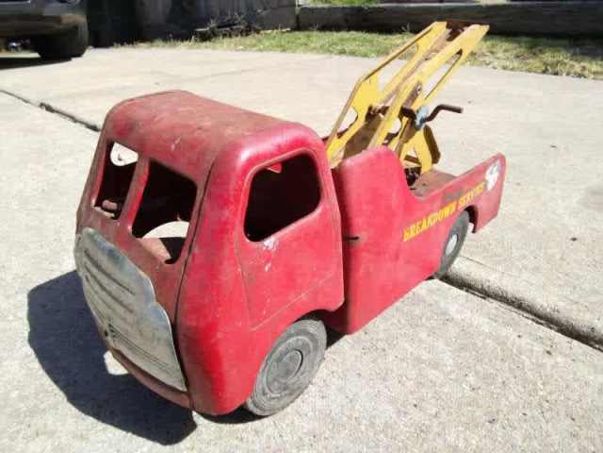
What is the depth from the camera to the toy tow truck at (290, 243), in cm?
34.6
